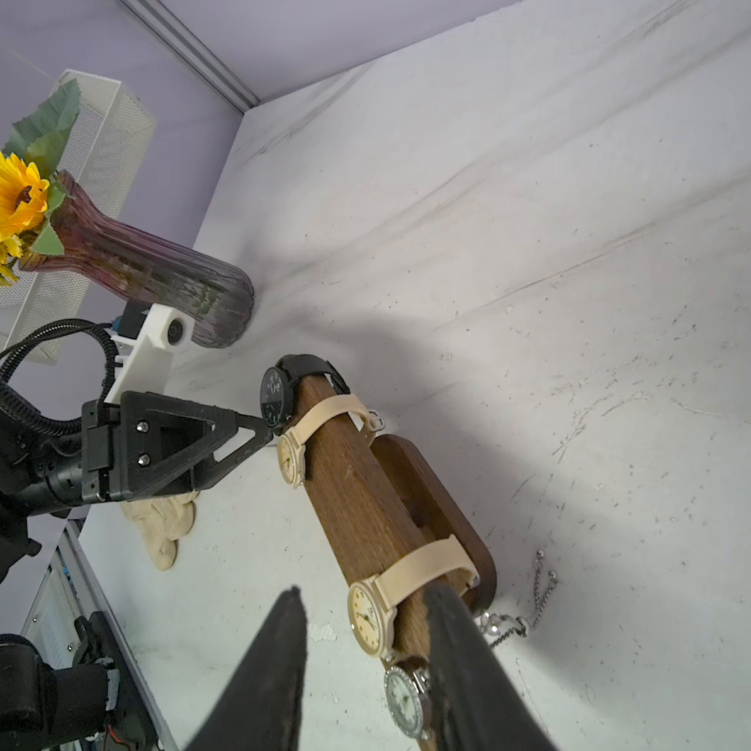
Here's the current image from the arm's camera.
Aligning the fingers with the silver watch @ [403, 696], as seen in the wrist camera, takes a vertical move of 4.5 in down.
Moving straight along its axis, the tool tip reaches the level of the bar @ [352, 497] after 4.7 in.
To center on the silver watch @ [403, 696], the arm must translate right.
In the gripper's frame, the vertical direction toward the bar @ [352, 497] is down.
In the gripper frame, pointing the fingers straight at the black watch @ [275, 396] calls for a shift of 2.4 in left and 2.3 in down.
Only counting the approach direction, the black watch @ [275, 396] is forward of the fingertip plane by 7.5 in.
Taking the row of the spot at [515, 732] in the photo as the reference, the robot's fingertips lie above it.
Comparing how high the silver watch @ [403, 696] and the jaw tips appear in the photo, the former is lower.
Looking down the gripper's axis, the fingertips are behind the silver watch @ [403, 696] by 1.7 in.
